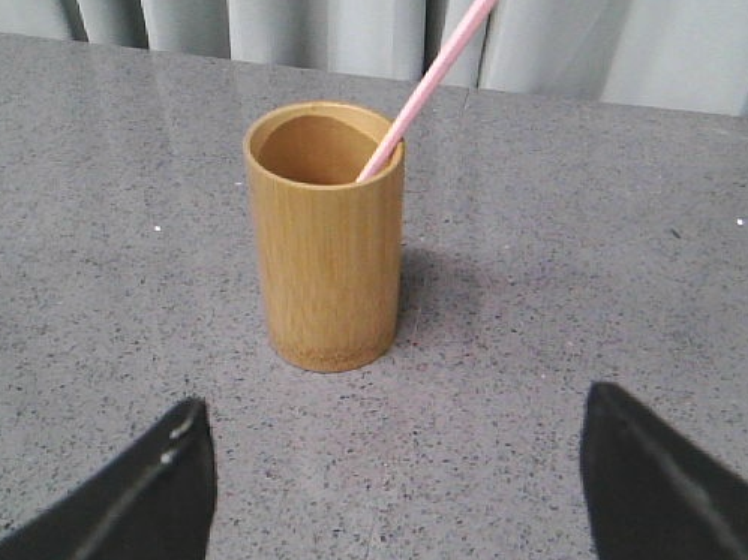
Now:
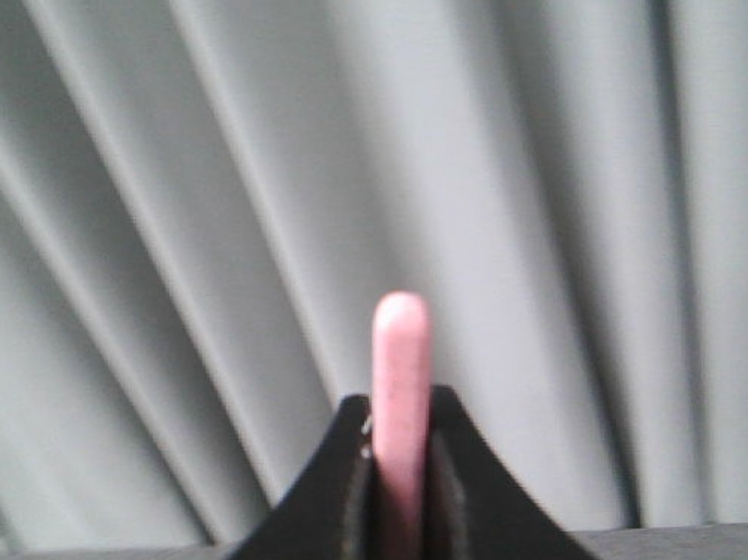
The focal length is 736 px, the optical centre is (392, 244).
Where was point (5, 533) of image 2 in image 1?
out of view
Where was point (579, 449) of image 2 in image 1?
[403, 6]
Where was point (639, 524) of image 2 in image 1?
hidden
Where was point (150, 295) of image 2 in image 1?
out of view
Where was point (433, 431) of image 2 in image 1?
on the gripper
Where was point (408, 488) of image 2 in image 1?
moved
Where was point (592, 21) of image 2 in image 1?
out of view
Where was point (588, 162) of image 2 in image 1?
out of view
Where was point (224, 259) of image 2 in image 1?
out of view
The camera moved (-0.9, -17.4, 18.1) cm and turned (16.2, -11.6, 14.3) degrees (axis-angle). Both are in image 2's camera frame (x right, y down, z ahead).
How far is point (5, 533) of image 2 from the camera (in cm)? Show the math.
Same point in image 1: out of view, so can't triangulate
Depth by eye ≈ 68.2 cm
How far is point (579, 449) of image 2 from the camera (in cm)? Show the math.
Same point in image 1: (403, 6)
Lens distortion: small
Corrected for the turn = (403, 6) rotated by (-16.2, 11.6, -14.3) degrees = (517, 205)
Parallax in y = 205 − 449 = -244 px
Pixels from centre = 205 − 244 = -39 px
Depth = (focal length × move down − pixels from centre × move ahead) / parallax = (736 × (-17.4) − (-39) × 18.1) / (-244) = (-12806.4 − (-705.9)) / (-244) = -12100.5 / (-244) = 49.6 cm
